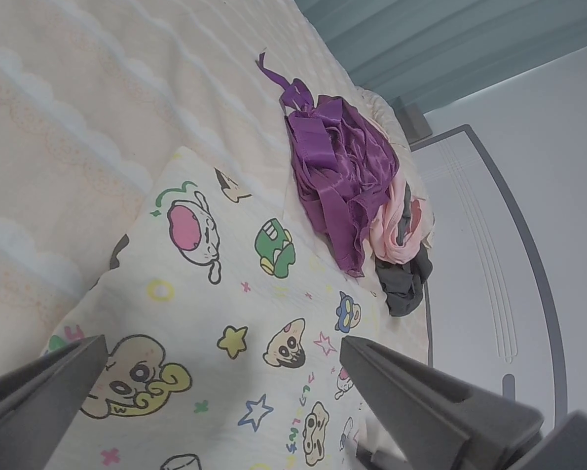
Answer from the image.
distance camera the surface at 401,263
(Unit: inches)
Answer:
19.4
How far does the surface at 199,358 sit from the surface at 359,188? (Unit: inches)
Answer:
11.2
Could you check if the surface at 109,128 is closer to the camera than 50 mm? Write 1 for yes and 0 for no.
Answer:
0
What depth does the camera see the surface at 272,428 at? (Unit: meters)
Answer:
0.140
